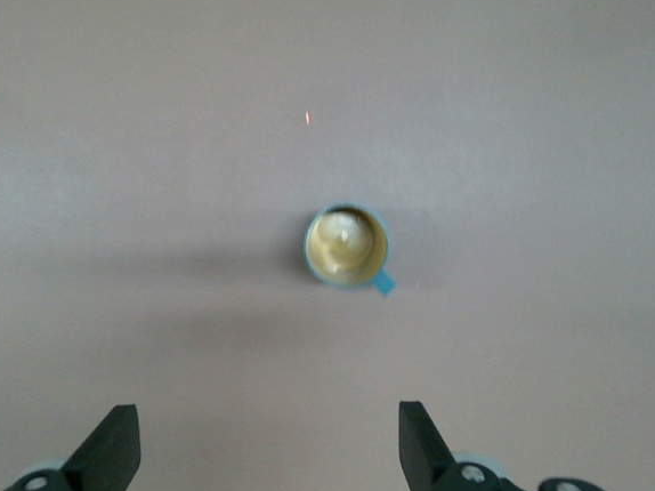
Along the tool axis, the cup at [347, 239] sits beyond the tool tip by 352 millimetres.
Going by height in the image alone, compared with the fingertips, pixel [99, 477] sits lower.
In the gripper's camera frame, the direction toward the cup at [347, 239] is up.
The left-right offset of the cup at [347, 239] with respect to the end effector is 71 millimetres to the right.
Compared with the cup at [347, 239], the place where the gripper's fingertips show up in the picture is lower.
